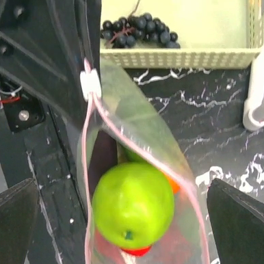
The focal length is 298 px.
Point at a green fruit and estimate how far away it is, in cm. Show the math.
Position in the image: (132, 204)
Edge pixels: (99, 181), (168, 229)
Apparent size = √((168 - 99)² + (229 - 181)²) = 84 px
True size ≈ 7.4 cm
Depth = focal length · true size / apparent size = 298 · 7.4 / 84 = 26.3 cm
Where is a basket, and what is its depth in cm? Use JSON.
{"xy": [178, 59], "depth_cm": 49.0}
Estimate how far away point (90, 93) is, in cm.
17.0
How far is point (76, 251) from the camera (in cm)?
50.7
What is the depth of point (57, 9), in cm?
14.9
